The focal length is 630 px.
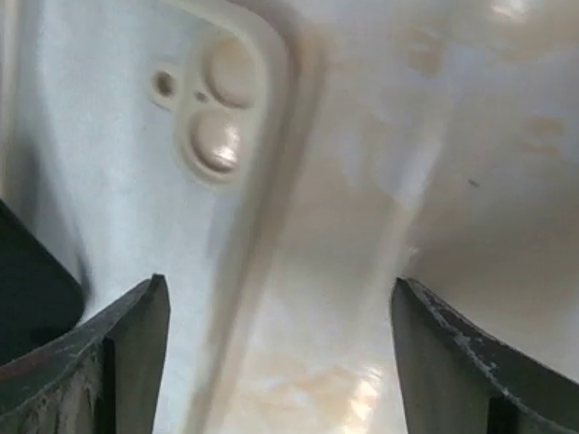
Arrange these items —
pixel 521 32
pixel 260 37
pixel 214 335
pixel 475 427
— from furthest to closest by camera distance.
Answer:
pixel 214 335 > pixel 260 37 > pixel 521 32 > pixel 475 427

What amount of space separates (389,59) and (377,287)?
5.5 centimetres

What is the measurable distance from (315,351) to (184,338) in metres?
0.043

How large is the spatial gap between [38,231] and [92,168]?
36 millimetres

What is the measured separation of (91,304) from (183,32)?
0.313ft

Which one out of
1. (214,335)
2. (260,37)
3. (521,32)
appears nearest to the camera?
(521,32)

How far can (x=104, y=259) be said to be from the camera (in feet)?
0.629

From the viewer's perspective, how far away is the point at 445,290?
0.147m

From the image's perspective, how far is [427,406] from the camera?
0.376 ft

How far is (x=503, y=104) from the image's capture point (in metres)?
0.126

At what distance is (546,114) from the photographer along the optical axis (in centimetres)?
12.3

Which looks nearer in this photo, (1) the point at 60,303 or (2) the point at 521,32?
(2) the point at 521,32

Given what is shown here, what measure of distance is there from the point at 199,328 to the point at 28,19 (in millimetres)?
98

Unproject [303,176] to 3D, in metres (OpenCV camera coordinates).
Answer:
(0.003, -0.010, 0.152)

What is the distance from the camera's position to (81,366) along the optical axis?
0.092 metres

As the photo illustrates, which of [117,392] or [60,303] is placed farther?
[60,303]

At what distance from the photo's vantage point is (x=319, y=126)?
14.5cm

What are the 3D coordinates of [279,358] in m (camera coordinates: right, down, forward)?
(-0.003, 0.039, 0.177)

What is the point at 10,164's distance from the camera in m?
0.194

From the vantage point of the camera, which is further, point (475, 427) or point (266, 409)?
point (266, 409)

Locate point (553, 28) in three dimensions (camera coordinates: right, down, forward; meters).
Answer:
(0.049, -0.035, 0.117)

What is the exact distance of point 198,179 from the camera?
0.165 meters

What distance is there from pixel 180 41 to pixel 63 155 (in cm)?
5.6
